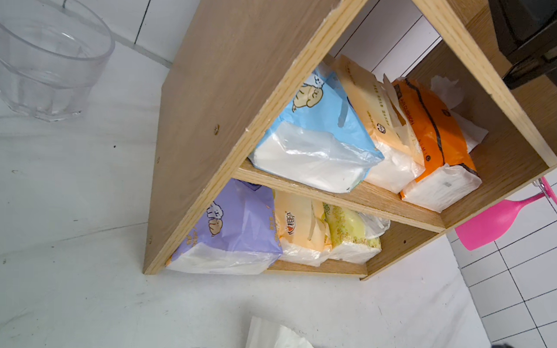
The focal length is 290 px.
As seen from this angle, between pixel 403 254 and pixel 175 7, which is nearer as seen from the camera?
pixel 403 254

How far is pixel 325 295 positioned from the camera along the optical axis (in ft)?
1.36

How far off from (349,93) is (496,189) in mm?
219

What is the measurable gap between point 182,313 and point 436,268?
58.8 cm

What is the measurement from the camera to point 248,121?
188 millimetres

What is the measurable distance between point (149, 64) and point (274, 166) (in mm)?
341

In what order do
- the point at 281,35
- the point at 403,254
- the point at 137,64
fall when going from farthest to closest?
the point at 137,64 → the point at 403,254 → the point at 281,35

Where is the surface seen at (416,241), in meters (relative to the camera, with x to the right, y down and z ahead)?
(0.205, 0.094, 0.398)

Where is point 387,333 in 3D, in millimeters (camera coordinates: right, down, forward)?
(178, 243, 438)

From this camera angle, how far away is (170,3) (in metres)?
0.47

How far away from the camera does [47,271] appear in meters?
0.28

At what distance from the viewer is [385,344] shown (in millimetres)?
423

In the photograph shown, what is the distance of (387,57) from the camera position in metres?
0.54

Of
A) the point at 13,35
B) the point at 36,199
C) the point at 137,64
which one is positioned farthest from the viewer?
the point at 137,64

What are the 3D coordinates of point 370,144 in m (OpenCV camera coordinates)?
(0.075, -0.022, 0.227)

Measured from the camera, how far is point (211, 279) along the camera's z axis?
34.2cm

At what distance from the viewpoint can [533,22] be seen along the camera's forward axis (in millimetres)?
144

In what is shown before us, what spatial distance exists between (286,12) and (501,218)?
0.51 m

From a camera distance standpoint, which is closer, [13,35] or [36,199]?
[13,35]

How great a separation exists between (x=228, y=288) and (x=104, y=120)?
0.23 metres

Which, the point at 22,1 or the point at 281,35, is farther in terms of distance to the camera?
the point at 22,1

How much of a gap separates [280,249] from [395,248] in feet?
0.70

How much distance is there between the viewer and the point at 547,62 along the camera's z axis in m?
0.15
